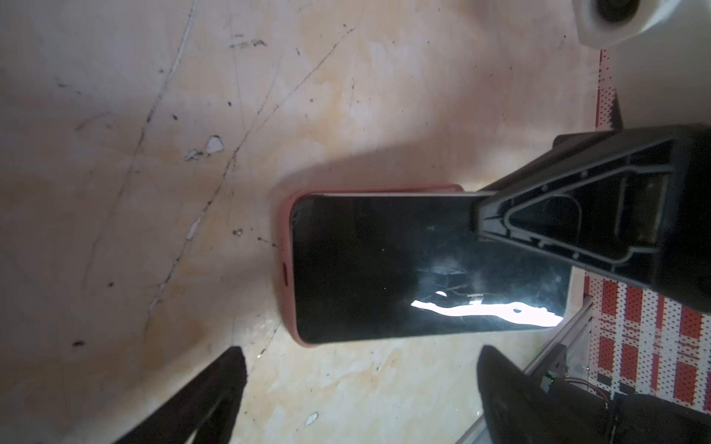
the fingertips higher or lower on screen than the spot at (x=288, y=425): higher
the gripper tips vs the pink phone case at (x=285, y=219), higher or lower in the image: lower
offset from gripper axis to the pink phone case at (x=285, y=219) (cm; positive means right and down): [-3.4, -3.5]
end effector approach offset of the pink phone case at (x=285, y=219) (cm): 4.5
